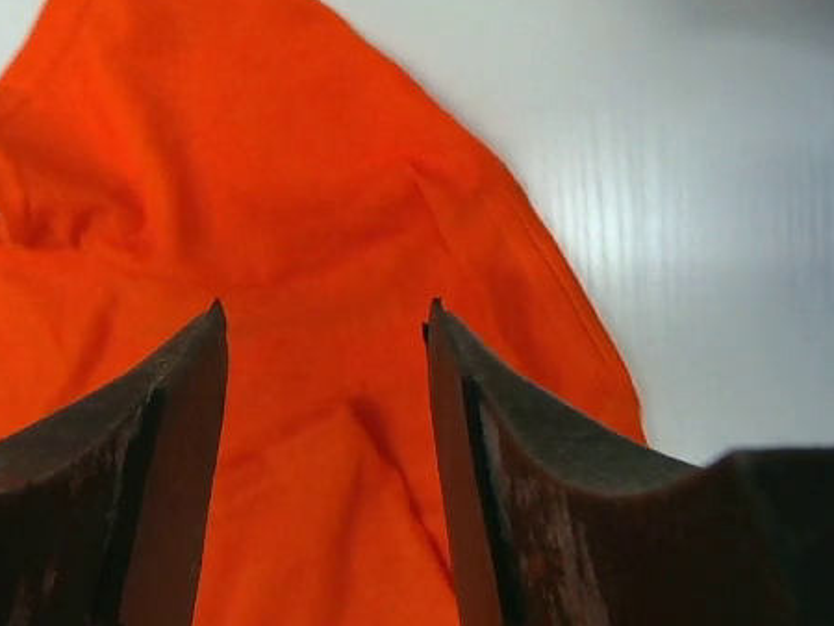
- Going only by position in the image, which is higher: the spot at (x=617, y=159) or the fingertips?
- The spot at (x=617, y=159).
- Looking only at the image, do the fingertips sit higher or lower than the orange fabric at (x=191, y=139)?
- Lower.
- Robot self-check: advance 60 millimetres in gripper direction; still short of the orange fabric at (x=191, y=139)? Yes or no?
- Yes.
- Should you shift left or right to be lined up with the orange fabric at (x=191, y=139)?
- Left.
